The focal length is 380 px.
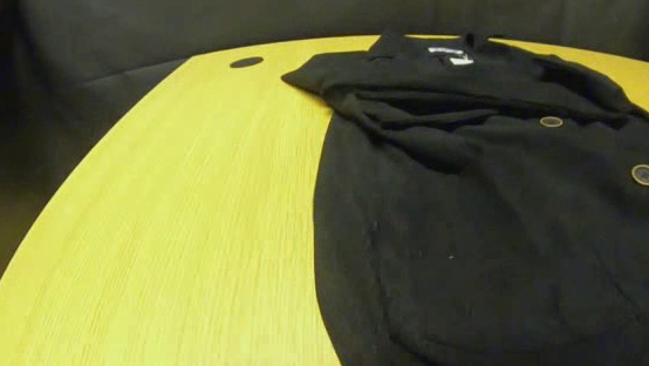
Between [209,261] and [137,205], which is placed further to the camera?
[137,205]

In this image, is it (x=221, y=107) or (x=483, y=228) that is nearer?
(x=483, y=228)

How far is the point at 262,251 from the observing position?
0.186m

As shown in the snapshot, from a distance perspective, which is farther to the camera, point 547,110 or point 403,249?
point 547,110

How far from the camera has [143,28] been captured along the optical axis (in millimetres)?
642

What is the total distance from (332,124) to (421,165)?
93 millimetres

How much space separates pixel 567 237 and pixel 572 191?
0.155ft

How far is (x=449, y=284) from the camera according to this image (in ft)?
0.487

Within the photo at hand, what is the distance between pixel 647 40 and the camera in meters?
0.605

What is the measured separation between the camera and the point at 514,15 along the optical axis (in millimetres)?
640

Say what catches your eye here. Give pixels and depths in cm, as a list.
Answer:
- black buttoned garment (531, 278): 14.0 cm
- yellow wooden table (168, 278): 17.5 cm

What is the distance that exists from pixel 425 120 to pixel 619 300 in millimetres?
191

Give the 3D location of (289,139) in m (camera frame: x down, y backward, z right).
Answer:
(-0.040, -0.293, -0.028)

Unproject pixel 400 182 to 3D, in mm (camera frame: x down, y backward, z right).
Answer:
(-1, -217, 45)

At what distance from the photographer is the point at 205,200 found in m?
0.231

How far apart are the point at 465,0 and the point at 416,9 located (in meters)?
0.105

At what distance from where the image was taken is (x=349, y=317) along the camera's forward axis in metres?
0.143

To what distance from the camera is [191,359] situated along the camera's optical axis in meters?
0.134
